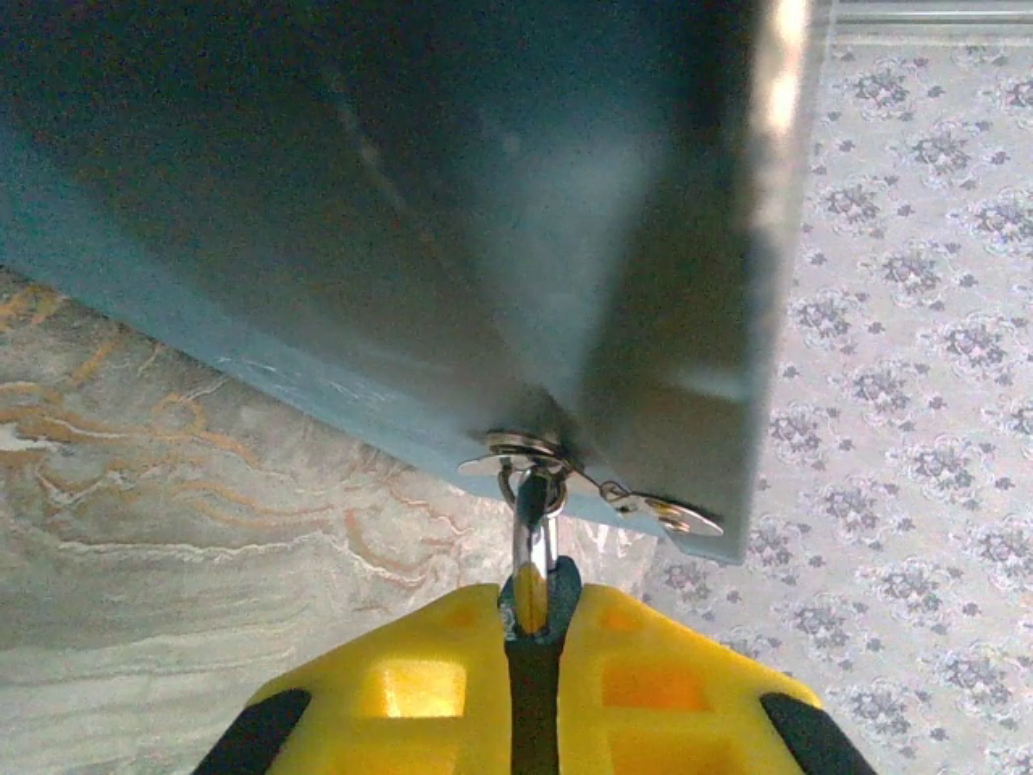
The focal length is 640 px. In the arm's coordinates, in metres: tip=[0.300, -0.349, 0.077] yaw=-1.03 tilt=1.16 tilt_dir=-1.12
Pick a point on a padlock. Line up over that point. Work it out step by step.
Padlock: pixel (536, 549)
Going straight down, the gripper lands at: (229, 515)
Gap right in the image: about 0.000 m
Gap up in the image: about 0.016 m (measured parallel to the ground, though from here the point appears below the landing spot)
Image right, in the arm's axes = (cos(yaw), sin(yaw)) = (cos(-1.03), sin(-1.03)) = (0.515, -0.857)
Image up, in the arm's axes = (-sin(yaw), cos(yaw)) = (0.857, 0.515)
Move = gap right * image right + gap up * image up = 0.000 * (0.515, -0.857) + 0.016 * (0.857, 0.515) = (0.014, 0.008) m
New position = tip + move = (0.300, -0.349) + (0.014, 0.008) = (0.314, -0.341) m
Length of the move = sqrt(0.014^2 + 0.008^2) = 0.016 m
Lined up before moving (within 0.02 m)? 0.016 < 0.02, so yes
